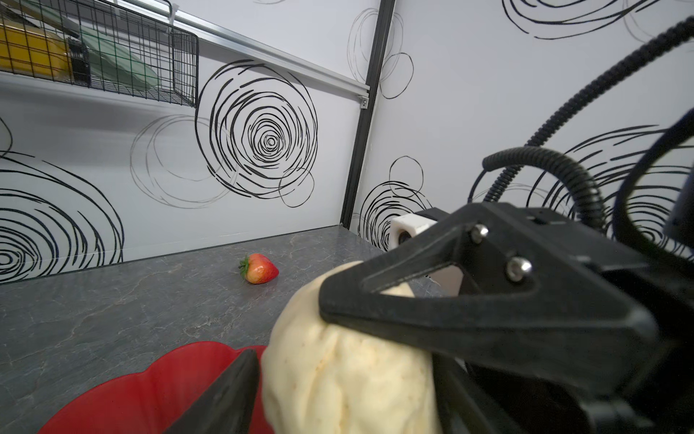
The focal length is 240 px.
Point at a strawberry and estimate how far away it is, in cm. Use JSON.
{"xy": [258, 270], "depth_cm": 47.0}
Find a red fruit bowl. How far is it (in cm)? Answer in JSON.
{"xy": [138, 403], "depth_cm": 23.9}
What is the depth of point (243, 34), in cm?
50.9
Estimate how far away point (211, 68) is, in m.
0.501
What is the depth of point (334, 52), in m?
0.664
